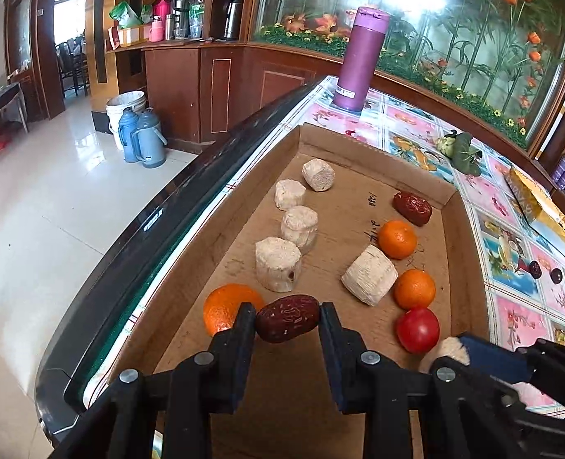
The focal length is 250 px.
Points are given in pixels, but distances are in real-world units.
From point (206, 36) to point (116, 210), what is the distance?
1.10m

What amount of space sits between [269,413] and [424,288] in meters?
0.13

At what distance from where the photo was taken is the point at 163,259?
17.6 cm

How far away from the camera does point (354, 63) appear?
1.243 ft

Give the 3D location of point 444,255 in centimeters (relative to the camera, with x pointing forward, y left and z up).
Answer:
(21.8, -16.3, -2.4)

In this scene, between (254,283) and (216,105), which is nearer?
(254,283)

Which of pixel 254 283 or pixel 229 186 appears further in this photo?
pixel 229 186

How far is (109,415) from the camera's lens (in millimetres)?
44

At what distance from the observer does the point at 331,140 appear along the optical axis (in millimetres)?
272

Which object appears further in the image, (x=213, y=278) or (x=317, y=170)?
(x=317, y=170)

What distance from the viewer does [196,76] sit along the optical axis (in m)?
1.15

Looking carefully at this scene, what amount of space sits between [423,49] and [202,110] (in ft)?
4.21

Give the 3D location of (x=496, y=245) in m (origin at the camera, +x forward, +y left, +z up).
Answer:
(0.251, -0.286, -0.017)

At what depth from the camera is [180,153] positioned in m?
1.53

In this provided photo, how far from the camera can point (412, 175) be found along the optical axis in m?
0.26

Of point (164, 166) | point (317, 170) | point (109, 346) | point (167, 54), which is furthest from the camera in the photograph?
point (164, 166)

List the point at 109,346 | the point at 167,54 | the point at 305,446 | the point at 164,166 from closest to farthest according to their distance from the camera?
the point at 305,446, the point at 109,346, the point at 167,54, the point at 164,166

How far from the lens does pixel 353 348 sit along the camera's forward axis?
0.265ft

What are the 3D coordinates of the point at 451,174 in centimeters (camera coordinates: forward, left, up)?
(35.0, -28.0, 9.5)

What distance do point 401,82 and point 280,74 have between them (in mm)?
631

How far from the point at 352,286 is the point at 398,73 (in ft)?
4.42

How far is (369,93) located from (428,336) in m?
0.58

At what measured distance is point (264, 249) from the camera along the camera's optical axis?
16.1cm
